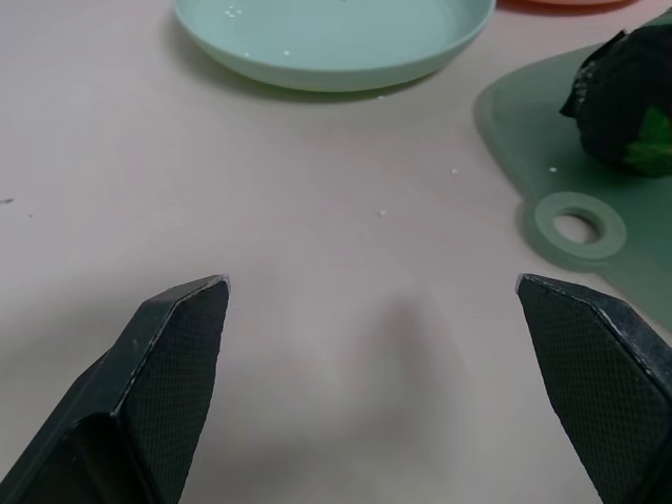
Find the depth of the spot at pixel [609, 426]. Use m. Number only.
0.067
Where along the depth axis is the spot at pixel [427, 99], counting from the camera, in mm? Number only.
221
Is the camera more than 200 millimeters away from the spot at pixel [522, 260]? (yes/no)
No
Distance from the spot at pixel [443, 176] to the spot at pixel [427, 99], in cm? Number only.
5.9
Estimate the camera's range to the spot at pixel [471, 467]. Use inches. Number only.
4.3
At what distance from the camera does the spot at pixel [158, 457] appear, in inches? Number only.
2.5
